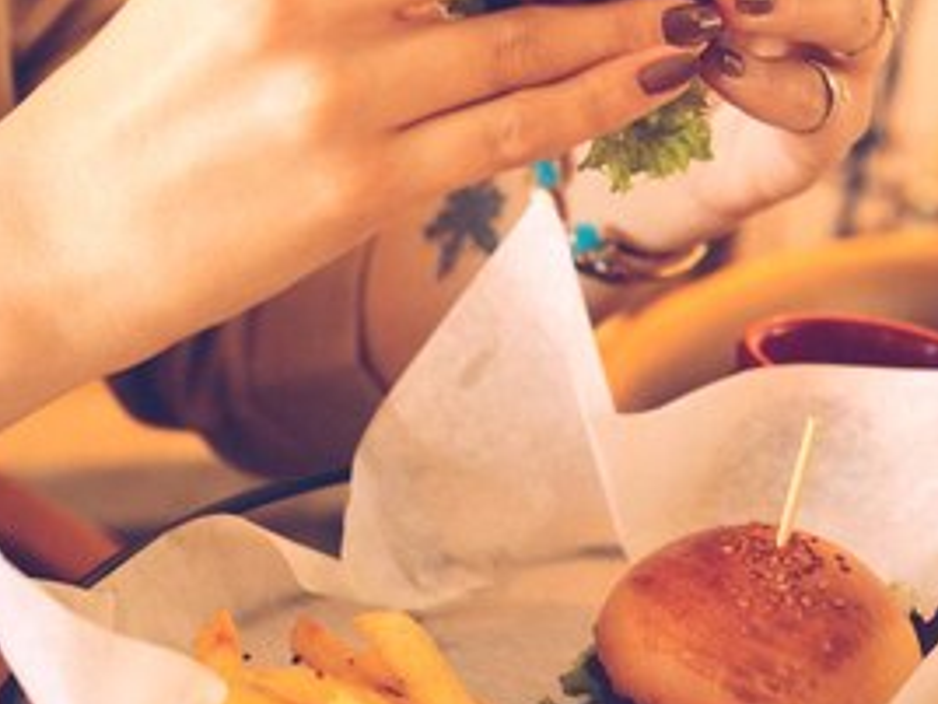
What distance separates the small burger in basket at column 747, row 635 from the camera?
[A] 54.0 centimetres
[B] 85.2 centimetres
[B]
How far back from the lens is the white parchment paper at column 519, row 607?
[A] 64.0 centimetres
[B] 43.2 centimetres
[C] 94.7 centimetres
[C]
